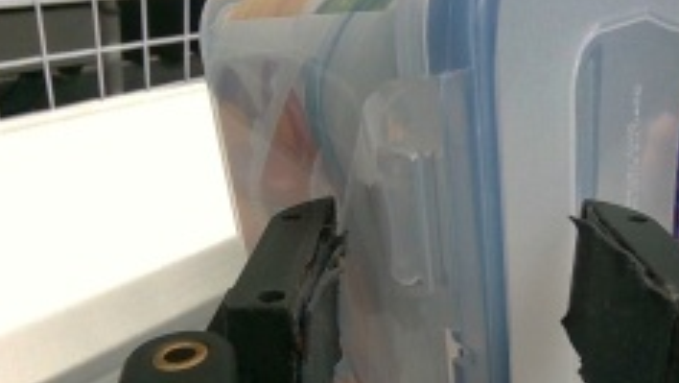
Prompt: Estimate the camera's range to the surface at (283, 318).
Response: Somewhere near 2.9 inches.

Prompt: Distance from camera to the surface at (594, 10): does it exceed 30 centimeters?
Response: no

